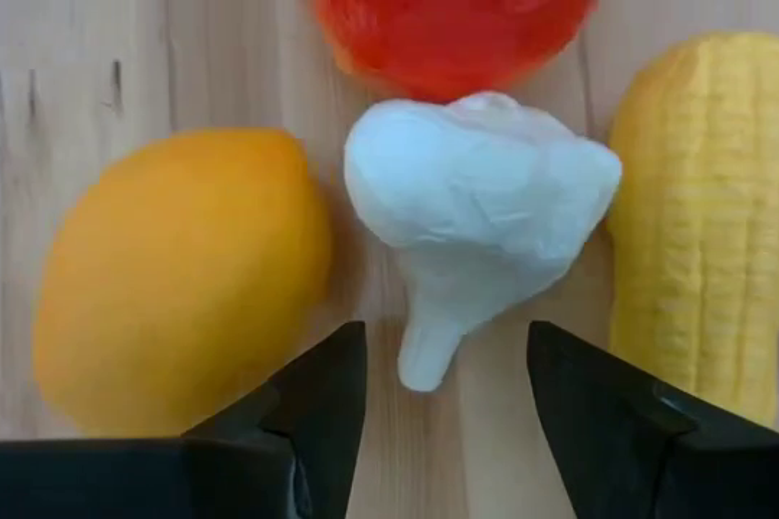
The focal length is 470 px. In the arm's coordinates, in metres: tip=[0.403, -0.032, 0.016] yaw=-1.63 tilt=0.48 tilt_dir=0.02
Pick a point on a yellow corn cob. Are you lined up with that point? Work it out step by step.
Yellow corn cob: at (709, 216)
Where the gripper would land: (447, 346)
Offset right in the image ≈ 0.053 m
Offset up in the image ≈ 0.027 m
Image right, in the arm's axes = (cos(yaw), sin(yaw)) = (cos(-1.63), sin(-1.63)) = (-0.059, -0.998)
Image up, in the arm's axes = (-sin(yaw), cos(yaw)) = (0.998, -0.059)
Move = offset right × image right + offset up × image up = 0.053 × (-0.059, -0.998) + 0.027 × (0.998, -0.059) = (0.024, -0.054) m
Goal = tip + move = (0.403, -0.032) + (0.024, -0.054) = (0.427, -0.086) m
Distance to move = √(0.024² + (-0.054)²) = 0.059 m
Lined up (within 0.02 m)? 0.059 ≥ 0.02, so no
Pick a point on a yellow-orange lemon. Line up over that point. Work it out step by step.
Yellow-orange lemon: at (175, 274)
Where the gripper would land: (447, 346)
Offset right in the image ≈ -0.051 m
Offset up in the image ≈ 0.014 m
Image right, in the arm's axes = (cos(yaw), sin(yaw)) = (cos(-1.63), sin(-1.63)) = (-0.059, -0.998)
Image up, in the arm's axes = (-sin(yaw), cos(yaw)) = (0.998, -0.059)
Move = offset right × image right + offset up × image up = -0.051 × (-0.059, -0.998) + 0.014 × (0.998, -0.059) = (0.017, 0.050) m
Goal = tip + move = (0.403, -0.032) + (0.017, 0.050) = (0.420, 0.018) m
Distance to move = √(0.017² + 0.050²) = 0.053 m
Lined up already (within 0.02 m)? 0.053 ≥ 0.02, so no
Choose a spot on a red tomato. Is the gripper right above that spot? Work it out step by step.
Red tomato: at (442, 35)
Where the gripper would land: (447, 346)
Offset right in the image ≈ -0.002 m
Offset up in the image ≈ 0.061 m
Image right, in the arm's axes = (cos(yaw), sin(yaw)) = (cos(-1.63), sin(-1.63)) = (-0.059, -0.998)
Image up, in the arm's axes = (-sin(yaw), cos(yaw)) = (0.998, -0.059)
Move = offset right × image right + offset up × image up = -0.002 × (-0.059, -0.998) + 0.061 × (0.998, -0.059) = (0.061, -0.002) m
Goal = tip + move = (0.403, -0.032) + (0.061, -0.002) = (0.464, -0.034) m
Distance to move = √(0.061² + (-0.002)²) = 0.061 m
Lined up (within 0.02 m)? 0.061 ≥ 0.02, so no
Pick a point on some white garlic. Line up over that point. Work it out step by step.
White garlic: at (479, 202)
Where the gripper would land: (447, 346)
Offset right in the image ≈ 0.005 m
Offset up in the image ≈ 0.025 m
Image right, in the arm's axes = (cos(yaw), sin(yaw)) = (cos(-1.63), sin(-1.63)) = (-0.059, -0.998)
Image up, in the arm's axes = (-sin(yaw), cos(yaw)) = (0.998, -0.059)
Move = offset right × image right + offset up × image up = 0.005 × (-0.059, -0.998) + 0.025 × (0.998, -0.059) = (0.025, -0.006) m
Goal = tip + move = (0.403, -0.032) + (0.025, -0.006) = (0.428, -0.038) m
Distance to move = √(0.025² + (-0.006)²) = 0.026 m
Lined up already (within 0.02 m)? 0.026 ≥ 0.02, so no
